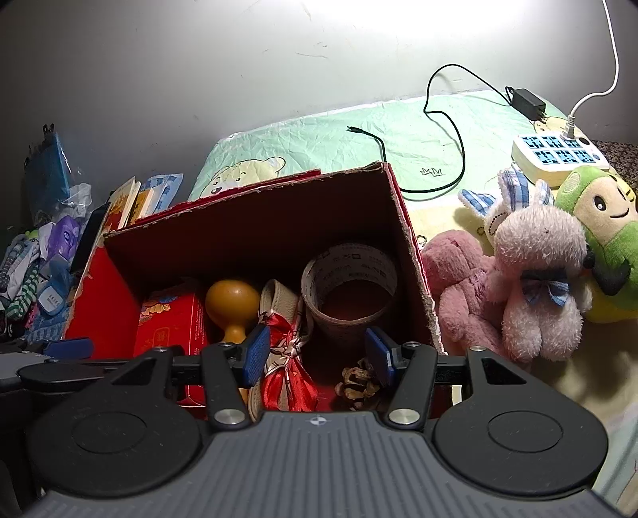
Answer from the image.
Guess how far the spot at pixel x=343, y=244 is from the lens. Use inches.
approx. 10.4 inches

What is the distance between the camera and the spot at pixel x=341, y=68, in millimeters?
approx. 504 millimeters

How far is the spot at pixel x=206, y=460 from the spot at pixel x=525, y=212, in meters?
approx. 0.230 meters

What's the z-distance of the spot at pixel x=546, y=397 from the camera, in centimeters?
approx. 5.0 centimeters

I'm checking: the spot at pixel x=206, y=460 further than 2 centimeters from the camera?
yep

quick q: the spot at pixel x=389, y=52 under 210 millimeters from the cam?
nope

